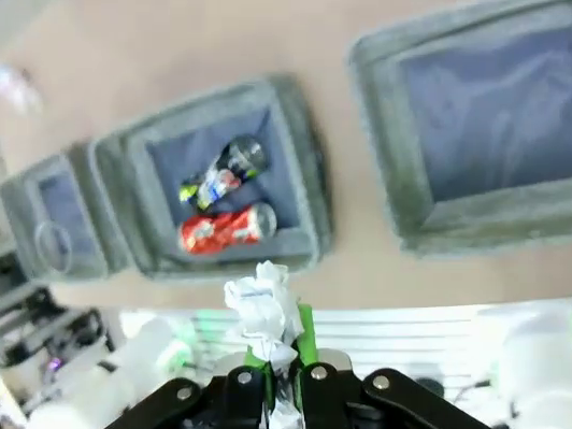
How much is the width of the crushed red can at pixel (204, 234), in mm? Approximately 41 mm
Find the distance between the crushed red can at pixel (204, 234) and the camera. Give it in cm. Approximately 50.6 cm
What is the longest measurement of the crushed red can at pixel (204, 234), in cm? Approximately 13.1 cm
